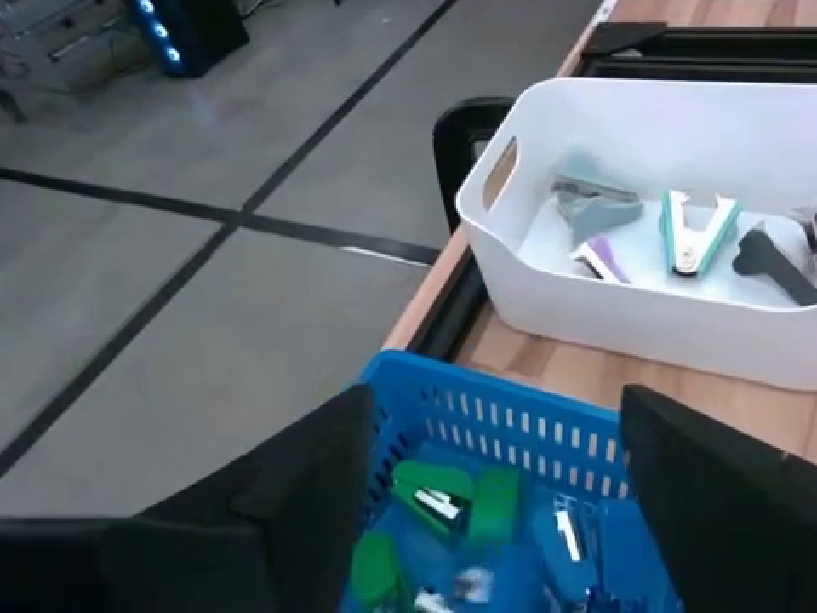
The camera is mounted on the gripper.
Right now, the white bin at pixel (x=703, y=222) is 0.258 metres from the gripper tips.
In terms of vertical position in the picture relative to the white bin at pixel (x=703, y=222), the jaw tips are further down.
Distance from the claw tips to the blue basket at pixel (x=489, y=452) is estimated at 0.147 metres.
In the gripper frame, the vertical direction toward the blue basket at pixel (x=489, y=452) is down.
